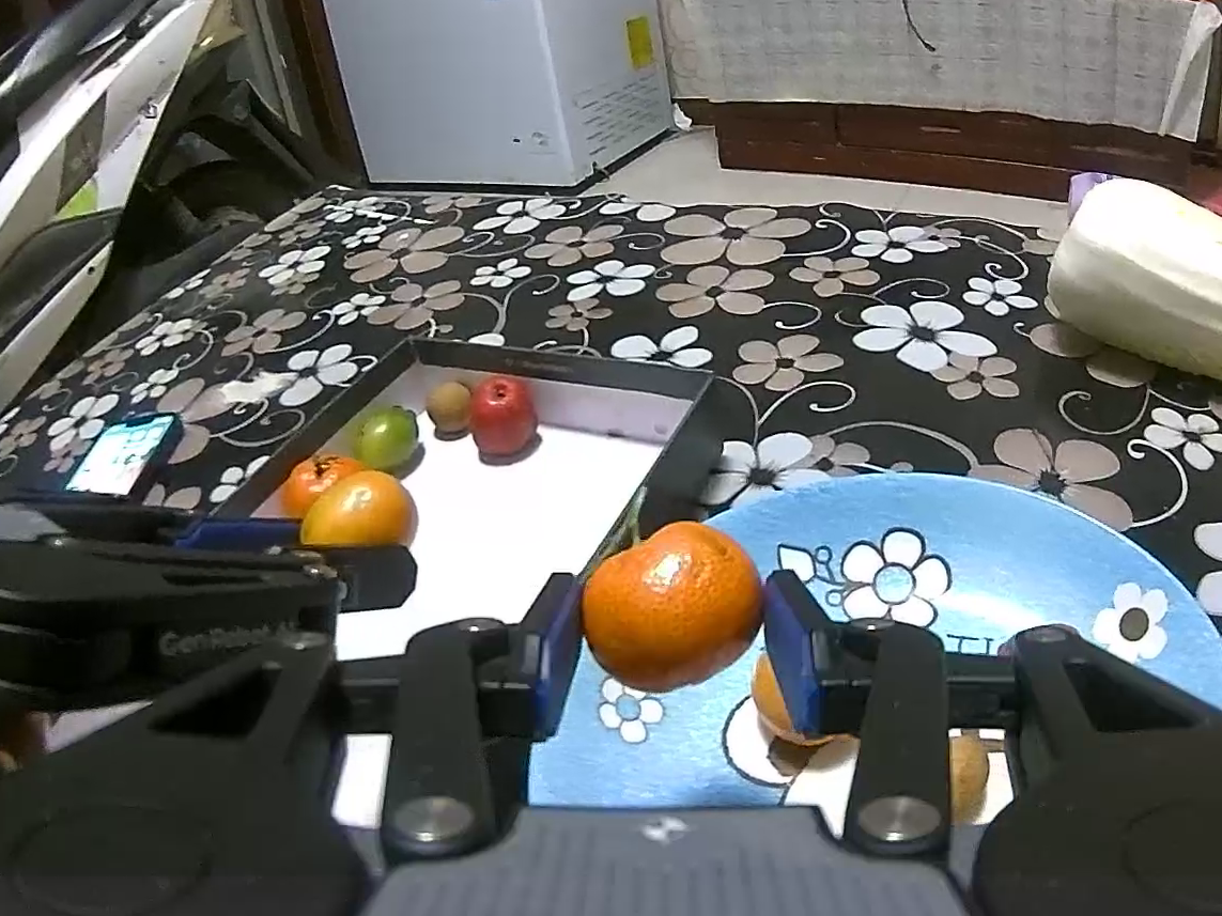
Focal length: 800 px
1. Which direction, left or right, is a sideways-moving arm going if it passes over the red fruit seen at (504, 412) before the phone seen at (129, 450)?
left
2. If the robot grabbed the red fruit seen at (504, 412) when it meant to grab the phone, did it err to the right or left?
right
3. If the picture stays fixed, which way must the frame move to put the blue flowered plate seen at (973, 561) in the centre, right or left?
right
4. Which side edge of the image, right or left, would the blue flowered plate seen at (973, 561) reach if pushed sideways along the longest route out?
left
